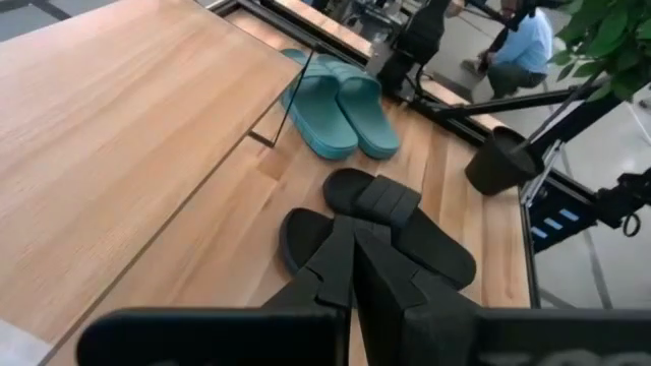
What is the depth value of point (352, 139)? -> 539 mm
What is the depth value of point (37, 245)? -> 185 mm
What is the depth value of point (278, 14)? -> 721 mm
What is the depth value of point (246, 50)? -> 371 mm
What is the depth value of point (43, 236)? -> 189 mm
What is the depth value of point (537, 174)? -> 588 mm
